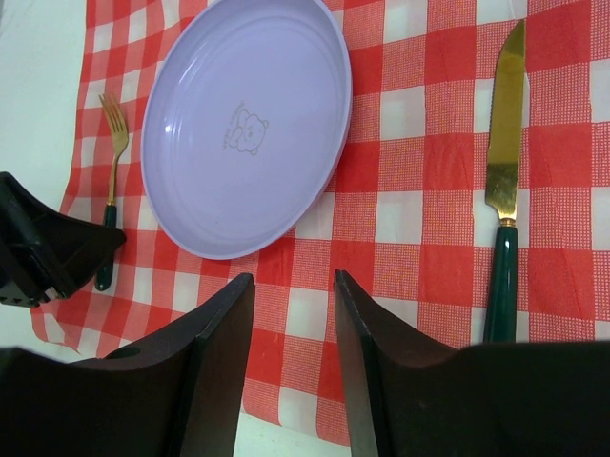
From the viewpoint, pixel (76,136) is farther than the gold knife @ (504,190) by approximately 0.215m.
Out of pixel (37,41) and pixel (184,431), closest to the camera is pixel (184,431).
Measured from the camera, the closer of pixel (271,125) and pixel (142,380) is pixel (142,380).
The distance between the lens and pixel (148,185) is 0.314m.
